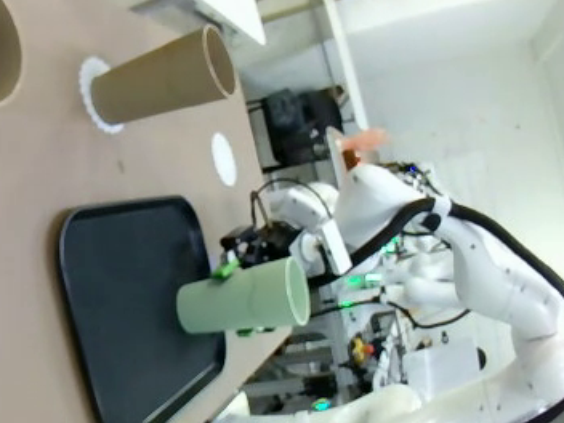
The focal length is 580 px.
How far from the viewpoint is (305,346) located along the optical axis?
3017mm

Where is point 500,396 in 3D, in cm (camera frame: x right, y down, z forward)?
(36.9, 29.5, 89.2)

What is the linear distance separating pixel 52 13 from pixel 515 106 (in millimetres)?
4682

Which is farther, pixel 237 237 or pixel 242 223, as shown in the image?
pixel 242 223

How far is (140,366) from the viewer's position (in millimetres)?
629

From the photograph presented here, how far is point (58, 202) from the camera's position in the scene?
555 millimetres

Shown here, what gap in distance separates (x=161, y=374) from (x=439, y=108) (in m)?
4.518

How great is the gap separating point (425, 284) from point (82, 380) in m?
2.105

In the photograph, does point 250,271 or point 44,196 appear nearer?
point 44,196

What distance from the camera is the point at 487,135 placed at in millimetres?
4734

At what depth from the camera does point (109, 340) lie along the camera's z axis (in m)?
0.585

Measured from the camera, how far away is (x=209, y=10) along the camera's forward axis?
1254 mm

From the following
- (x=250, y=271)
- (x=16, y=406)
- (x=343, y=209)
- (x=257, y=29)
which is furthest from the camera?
(x=257, y=29)

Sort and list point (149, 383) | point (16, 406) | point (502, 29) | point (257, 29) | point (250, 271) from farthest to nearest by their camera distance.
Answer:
point (502, 29), point (257, 29), point (250, 271), point (149, 383), point (16, 406)

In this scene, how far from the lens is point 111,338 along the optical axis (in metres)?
0.590

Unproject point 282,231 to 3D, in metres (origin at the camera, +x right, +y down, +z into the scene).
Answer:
(0.002, 0.028, 0.833)

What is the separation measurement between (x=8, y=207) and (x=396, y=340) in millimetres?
2685

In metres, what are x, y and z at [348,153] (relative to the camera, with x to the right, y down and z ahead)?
(0.290, -0.254, 2.521)

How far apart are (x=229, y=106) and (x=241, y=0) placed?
47.2 centimetres

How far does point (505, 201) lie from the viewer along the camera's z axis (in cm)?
472.0

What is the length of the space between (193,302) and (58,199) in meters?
0.260

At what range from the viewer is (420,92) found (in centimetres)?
481.8
